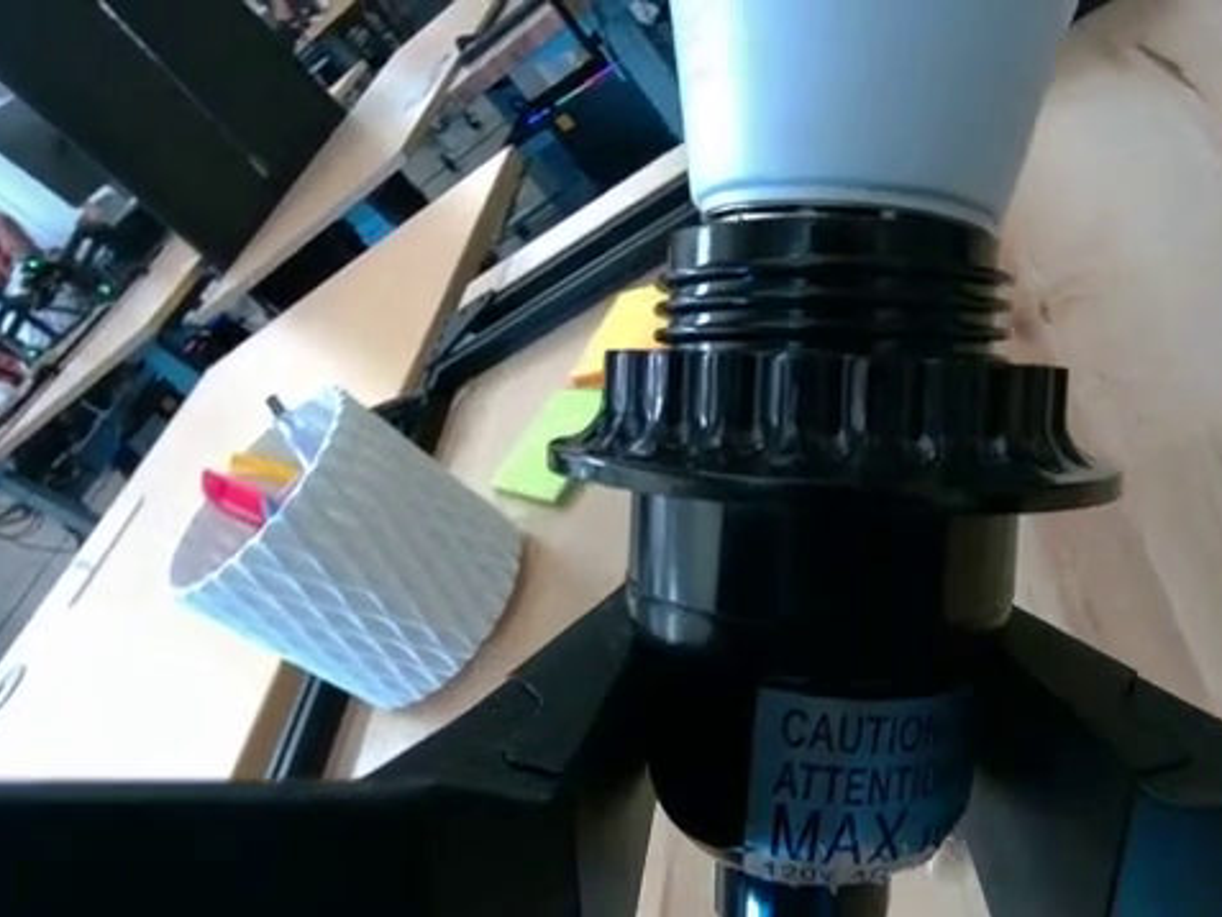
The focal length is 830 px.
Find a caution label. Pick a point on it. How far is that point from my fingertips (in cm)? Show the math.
Where the fingertips would meet: pixel (809, 612), depth ~ 11.0 cm
Caution label: pixel (862, 764), depth ~ 7.5 cm
Forward = object depth - fingertip depth = 7.5 - 11.0 = -3.5 cm
Right of the fingertips ~ 0.2 cm
Down from the fingertips ~ 0.8 cm
Distance = sqrt(forward**2 + right**2 + down**2) = sqrt((-3.5)**2 + 0.2**2 + 0.8**2) = 3.6 cm
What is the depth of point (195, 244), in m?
2.196
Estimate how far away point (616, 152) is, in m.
2.335
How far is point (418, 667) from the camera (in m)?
0.398
